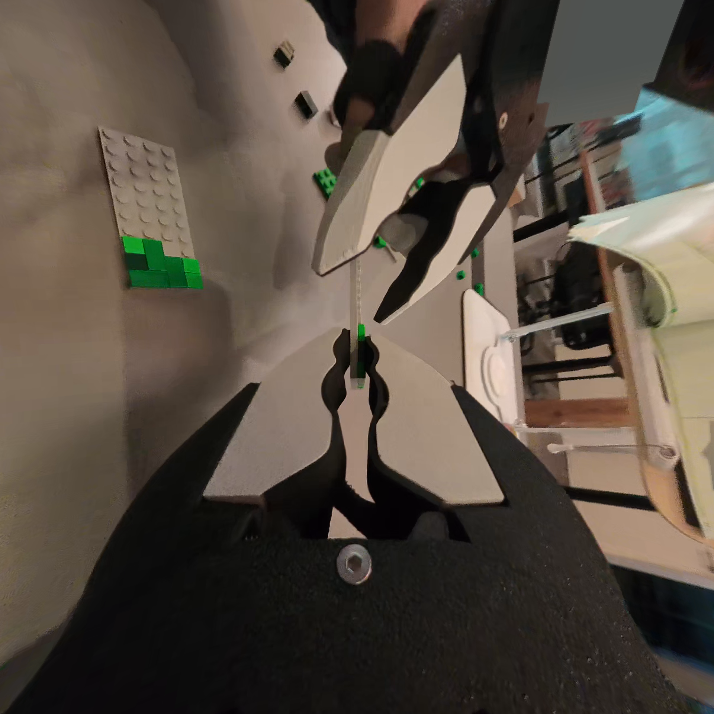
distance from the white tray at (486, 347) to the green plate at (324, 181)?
12.2 inches
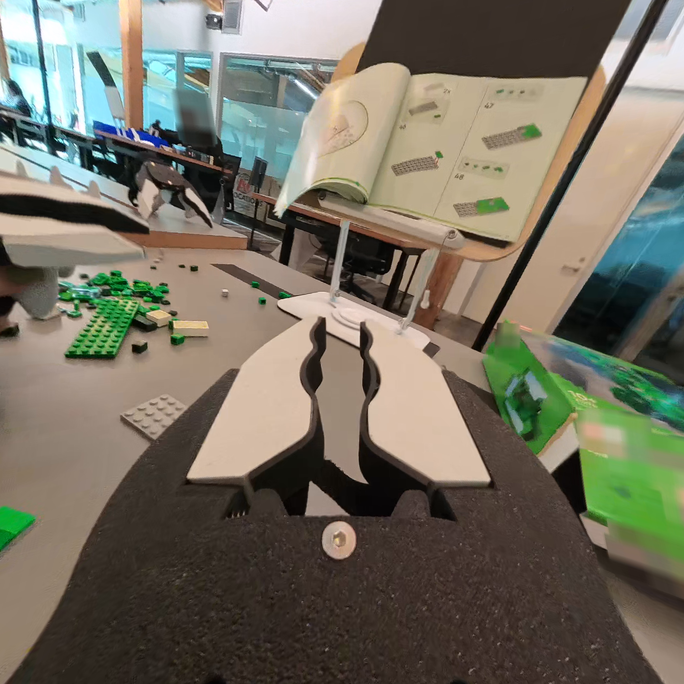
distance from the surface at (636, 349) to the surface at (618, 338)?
10.7 inches
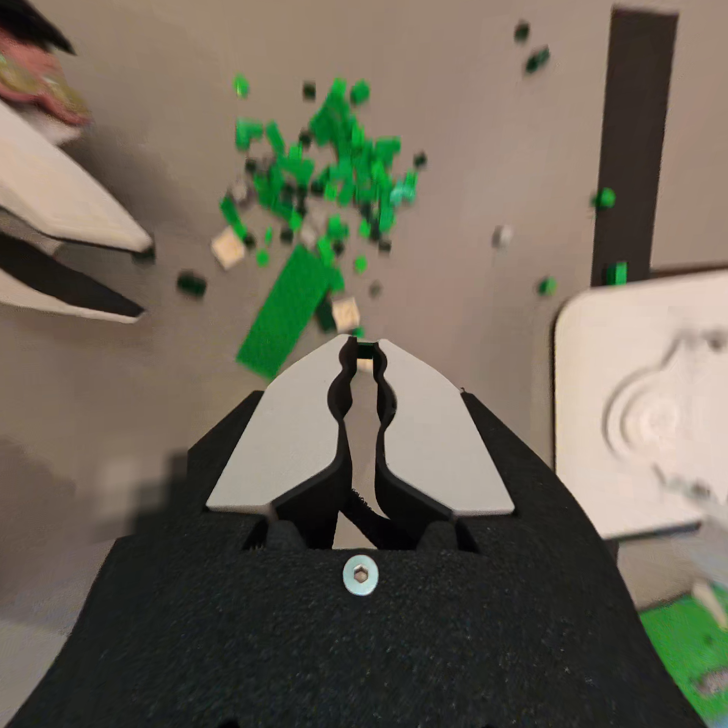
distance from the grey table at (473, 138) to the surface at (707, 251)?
8.2 inches
